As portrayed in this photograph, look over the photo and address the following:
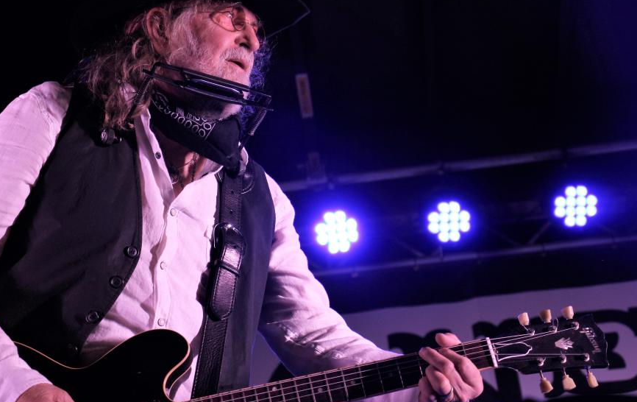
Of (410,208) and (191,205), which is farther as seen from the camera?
(410,208)

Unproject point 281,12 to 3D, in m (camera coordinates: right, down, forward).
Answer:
(-0.17, -0.87, 2.99)

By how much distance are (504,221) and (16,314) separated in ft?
12.5

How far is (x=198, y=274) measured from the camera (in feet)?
7.60

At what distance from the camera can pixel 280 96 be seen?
4903 mm

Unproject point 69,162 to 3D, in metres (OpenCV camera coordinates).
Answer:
(-0.82, -0.13, 2.11)

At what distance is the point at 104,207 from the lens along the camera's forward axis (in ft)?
6.89

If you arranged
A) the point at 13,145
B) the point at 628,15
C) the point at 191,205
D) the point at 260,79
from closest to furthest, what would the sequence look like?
the point at 13,145
the point at 191,205
the point at 260,79
the point at 628,15

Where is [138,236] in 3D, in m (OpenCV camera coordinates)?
(-0.59, 0.12, 2.11)

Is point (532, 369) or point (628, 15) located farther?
point (628, 15)

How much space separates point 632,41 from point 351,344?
363cm

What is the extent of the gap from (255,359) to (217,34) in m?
3.18

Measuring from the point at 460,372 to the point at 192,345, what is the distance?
2.95 ft

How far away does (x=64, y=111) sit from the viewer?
220 cm

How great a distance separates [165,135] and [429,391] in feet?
4.23

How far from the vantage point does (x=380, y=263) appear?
16.9 ft

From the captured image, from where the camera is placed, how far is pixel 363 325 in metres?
5.18

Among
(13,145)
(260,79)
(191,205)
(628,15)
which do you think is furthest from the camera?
(628,15)

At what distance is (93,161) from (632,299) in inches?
173

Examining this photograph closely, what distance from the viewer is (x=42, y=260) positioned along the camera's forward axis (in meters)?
1.97

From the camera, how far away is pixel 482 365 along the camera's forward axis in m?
2.16

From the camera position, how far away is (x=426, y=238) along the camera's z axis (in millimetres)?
5105

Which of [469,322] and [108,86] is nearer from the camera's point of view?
[108,86]
